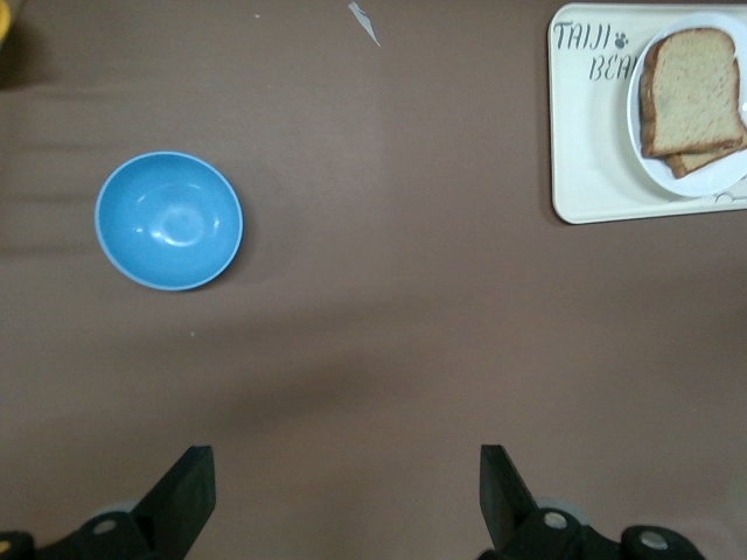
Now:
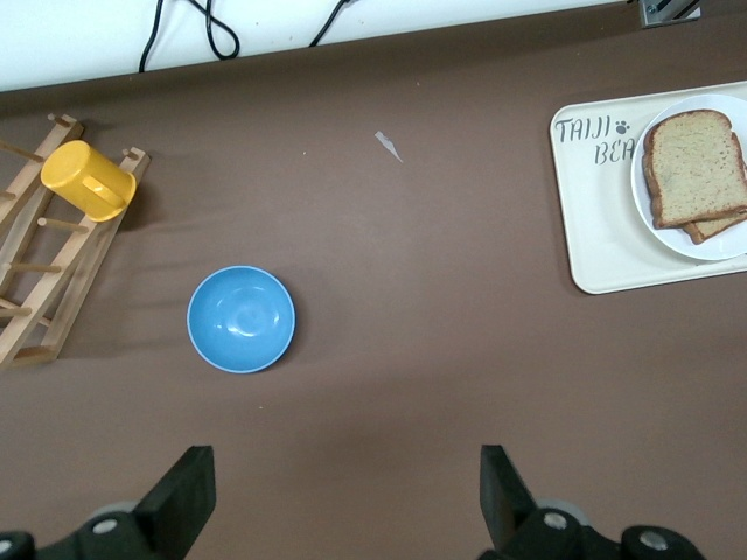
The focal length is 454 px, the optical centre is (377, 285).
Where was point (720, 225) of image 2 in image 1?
[702, 160]
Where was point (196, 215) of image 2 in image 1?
[106, 80]
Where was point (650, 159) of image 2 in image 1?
[651, 78]
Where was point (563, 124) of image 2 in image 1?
[562, 26]
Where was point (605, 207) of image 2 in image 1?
[593, 129]
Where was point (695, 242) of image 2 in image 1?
[676, 175]
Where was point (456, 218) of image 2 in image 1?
[437, 123]
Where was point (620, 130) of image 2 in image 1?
[618, 43]
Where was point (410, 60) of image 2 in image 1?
out of view
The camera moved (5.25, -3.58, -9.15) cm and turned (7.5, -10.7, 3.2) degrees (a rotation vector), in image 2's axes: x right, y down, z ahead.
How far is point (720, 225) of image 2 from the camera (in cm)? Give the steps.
In image 1: (702, 160)
Lens distortion: small
Without the rotation = (702, 160) rotated by (-7.5, 10.7, -3.2) degrees = (830, 184)
Shift in x = 830 − 720 = 110 px
Pixels from centre = 830 − 377 = 453 px
Depth = (focal length × move right − pixels from centre × move ahead) ÷ shift = (454 × 5.25 − 453 × (-9.15)) ÷ 110 = (2383.5 − (-4144.95)) ÷ 110 = 6528.45 ÷ 110 = 59.3 cm
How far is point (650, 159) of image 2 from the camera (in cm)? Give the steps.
In image 1: (651, 78)
Lens distortion: small
Without the rotation = (651, 78) rotated by (-7.5, 10.7, -3.2) degrees = (750, 105)
Shift in x = 750 − 650 = 100 px
Pixels from centre = 750 − 377 = 373 px
Depth = (focal length × move right − pixels from centre × move ahead) ÷ shift = (454 × 5.25 − 373 × (-9.15)) ÷ 100 = (2383.5 − (-3412.95)) ÷ 100 = 5796.45 ÷ 100 = 58.0 cm
